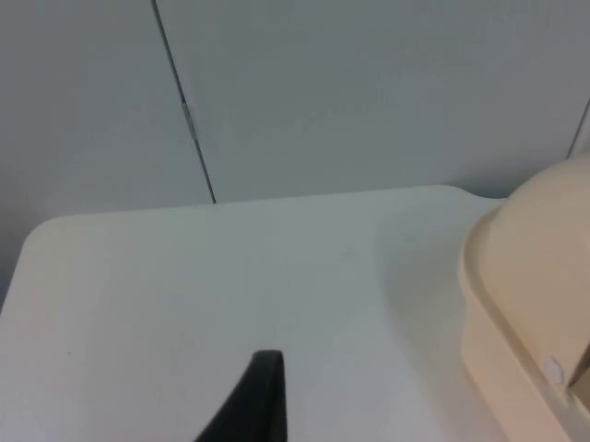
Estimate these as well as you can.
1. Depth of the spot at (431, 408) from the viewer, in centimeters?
48.0 cm
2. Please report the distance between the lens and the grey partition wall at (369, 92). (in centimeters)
53.4 cm
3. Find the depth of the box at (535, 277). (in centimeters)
35.5 cm
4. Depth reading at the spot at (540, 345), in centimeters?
35.4 cm
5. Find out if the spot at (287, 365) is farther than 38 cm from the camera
Yes
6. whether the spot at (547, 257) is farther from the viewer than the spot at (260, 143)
No
